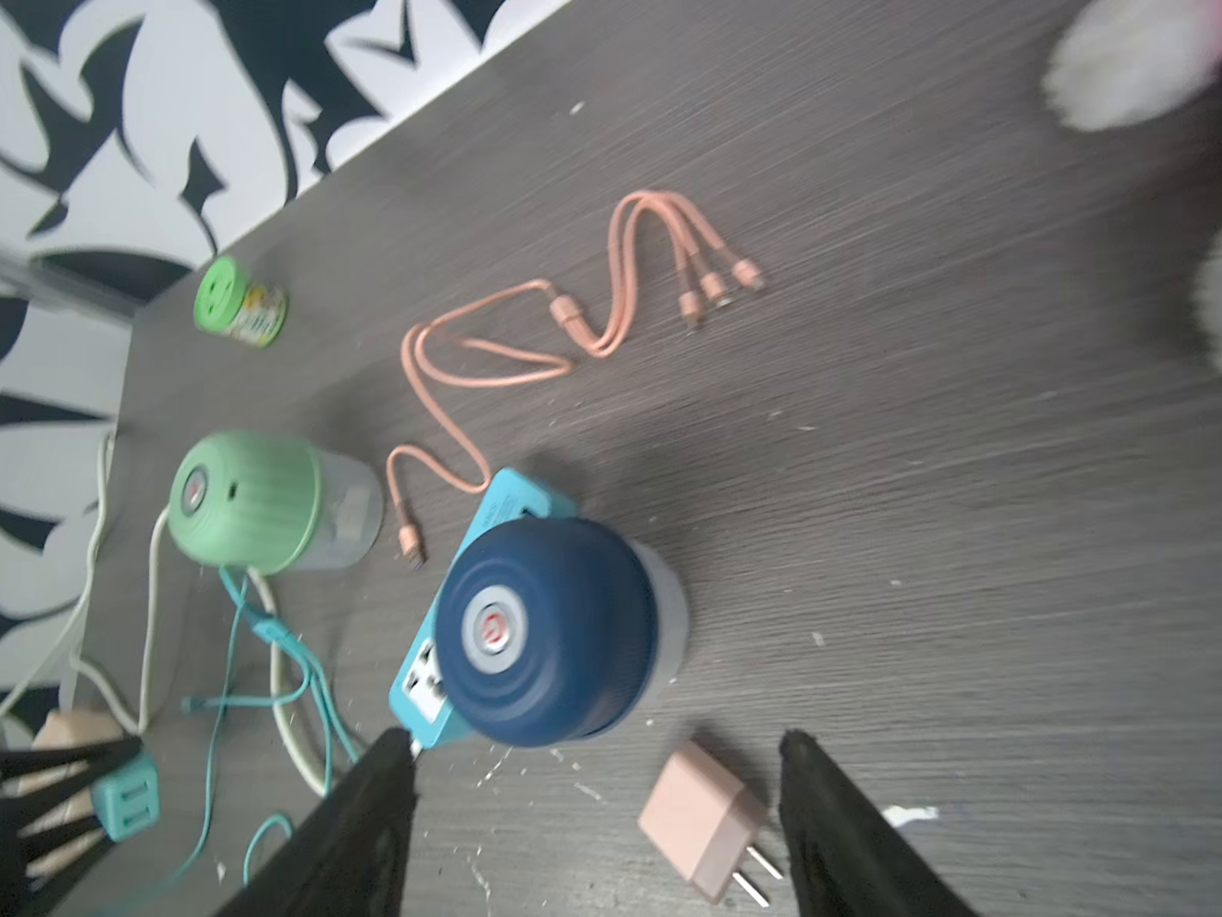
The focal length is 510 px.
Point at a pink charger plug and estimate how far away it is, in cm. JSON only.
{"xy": [703, 825], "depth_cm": 22.9}
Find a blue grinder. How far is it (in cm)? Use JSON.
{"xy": [545, 631], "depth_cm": 18.2}
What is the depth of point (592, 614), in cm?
18.9
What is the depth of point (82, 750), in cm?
32.5
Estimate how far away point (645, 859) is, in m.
0.264
